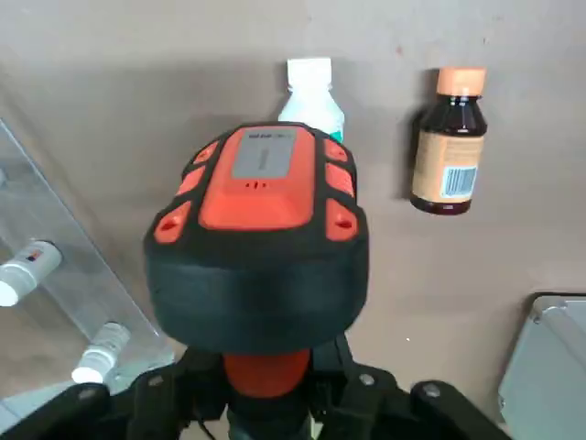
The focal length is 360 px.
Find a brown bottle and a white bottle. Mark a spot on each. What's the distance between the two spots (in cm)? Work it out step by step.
Brown bottle: at (450, 143), depth ~ 23.5 cm
White bottle: at (311, 96), depth ~ 22.7 cm
Difference in the image plane ~ 9.7 cm
Depth difference = 23.5 - 22.7 = 0.8 cm
Distance = sqrt(difference in the image plane**2 + depth difference**2) = sqrt(9.7**2 + 0.8**2) = 9.7 cm
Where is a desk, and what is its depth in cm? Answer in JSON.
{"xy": [137, 82], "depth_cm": 25.6}
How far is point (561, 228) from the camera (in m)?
0.31
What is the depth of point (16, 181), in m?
0.29
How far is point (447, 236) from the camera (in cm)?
31.3
